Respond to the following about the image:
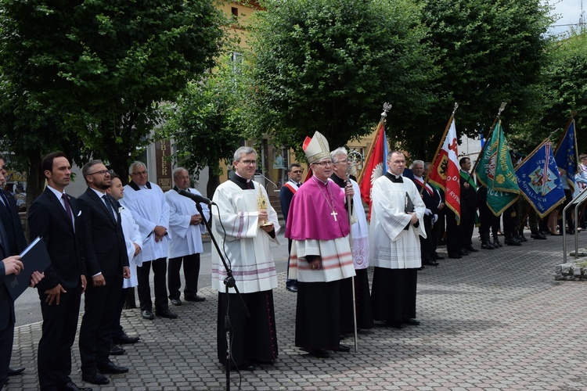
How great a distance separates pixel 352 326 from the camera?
7.99m

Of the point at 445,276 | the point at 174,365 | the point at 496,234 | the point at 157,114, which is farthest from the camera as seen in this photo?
the point at 496,234

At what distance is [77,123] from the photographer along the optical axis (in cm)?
957

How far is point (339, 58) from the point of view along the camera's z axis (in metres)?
13.5

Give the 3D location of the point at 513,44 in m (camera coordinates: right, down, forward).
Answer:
(5.52, -3.79, 17.30)

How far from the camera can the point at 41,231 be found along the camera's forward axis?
5.64 m

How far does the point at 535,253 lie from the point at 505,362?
31.9 feet

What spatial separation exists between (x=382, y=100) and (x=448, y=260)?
381 cm

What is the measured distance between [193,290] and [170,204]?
4.55 feet

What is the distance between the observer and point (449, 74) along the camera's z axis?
17.4 metres

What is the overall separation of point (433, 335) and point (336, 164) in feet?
7.63

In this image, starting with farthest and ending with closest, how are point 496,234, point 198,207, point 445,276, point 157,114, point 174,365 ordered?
point 496,234
point 445,276
point 157,114
point 174,365
point 198,207

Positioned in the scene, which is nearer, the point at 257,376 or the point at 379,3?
the point at 257,376

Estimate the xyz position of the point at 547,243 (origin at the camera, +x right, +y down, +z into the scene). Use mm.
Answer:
(6611, 1253, 17969)

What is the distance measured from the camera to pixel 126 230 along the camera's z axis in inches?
317

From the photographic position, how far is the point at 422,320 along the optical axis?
906cm

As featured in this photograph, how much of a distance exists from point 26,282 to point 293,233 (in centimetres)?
323

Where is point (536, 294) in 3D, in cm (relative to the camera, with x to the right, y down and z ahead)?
(381, 155, 1084)

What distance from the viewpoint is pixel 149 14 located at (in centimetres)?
912

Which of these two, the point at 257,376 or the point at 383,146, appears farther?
the point at 383,146

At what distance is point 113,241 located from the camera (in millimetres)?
6582

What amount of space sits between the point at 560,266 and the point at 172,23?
7.76 meters

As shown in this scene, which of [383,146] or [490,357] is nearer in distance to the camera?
[490,357]
